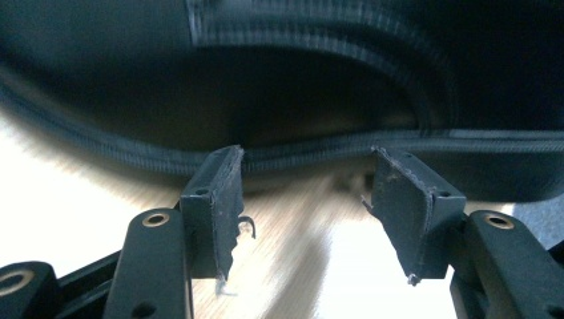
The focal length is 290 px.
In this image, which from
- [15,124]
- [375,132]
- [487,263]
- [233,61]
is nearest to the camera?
[487,263]

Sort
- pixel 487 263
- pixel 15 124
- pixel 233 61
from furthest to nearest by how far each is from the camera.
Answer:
pixel 15 124 > pixel 233 61 > pixel 487 263

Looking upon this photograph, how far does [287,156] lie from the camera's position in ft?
0.380

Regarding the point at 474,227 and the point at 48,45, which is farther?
the point at 48,45

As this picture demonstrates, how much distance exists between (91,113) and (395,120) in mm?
121

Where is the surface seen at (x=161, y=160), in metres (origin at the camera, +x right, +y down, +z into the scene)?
(-0.050, 0.000, 0.119)

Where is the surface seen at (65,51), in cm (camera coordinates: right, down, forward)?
(-7.5, -3.8, 10.0)

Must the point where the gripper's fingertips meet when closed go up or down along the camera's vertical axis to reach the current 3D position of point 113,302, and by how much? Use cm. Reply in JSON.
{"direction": "down", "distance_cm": 1.7}

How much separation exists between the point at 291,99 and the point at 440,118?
61mm

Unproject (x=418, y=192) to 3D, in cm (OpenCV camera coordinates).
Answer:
(3.6, 0.9, 7.6)

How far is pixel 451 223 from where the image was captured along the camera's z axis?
73mm

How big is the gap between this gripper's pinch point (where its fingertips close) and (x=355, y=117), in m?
0.031

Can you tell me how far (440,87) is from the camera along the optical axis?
0.105 meters

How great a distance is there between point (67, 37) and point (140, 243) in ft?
0.281

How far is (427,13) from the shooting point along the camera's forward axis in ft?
0.357

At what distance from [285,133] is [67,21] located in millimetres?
90

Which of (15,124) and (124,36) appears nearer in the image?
(124,36)

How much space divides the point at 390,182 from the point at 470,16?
0.074 m

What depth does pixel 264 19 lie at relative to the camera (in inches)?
3.60

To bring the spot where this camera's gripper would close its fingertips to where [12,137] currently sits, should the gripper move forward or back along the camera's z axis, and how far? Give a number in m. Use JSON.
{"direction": "forward", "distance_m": 0.026}

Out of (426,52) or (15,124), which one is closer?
(426,52)

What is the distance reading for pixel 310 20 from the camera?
0.301 ft

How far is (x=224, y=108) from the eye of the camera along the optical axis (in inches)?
4.14

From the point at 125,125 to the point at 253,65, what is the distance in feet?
0.197

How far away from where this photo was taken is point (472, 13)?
109 mm

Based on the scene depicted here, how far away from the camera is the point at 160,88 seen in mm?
102

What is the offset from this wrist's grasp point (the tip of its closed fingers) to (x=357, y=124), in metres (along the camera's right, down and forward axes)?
(0.020, -0.022, 0.002)
